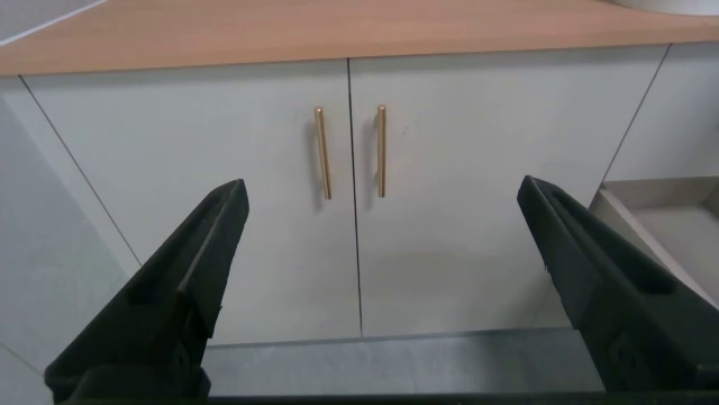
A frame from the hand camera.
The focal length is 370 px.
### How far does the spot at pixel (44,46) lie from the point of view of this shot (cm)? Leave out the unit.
40.5

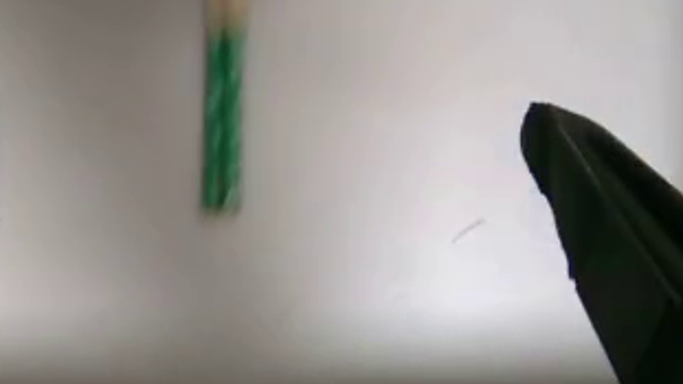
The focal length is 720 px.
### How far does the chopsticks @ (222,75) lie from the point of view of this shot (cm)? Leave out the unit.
27.9

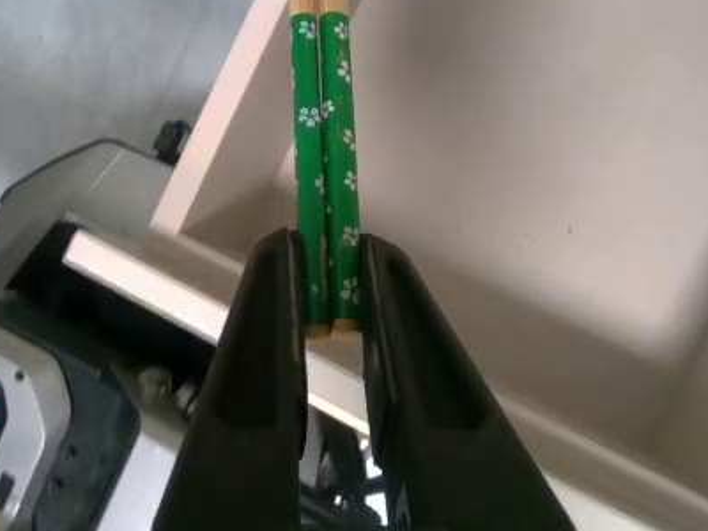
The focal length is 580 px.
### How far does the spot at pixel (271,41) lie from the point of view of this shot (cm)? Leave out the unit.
33.2

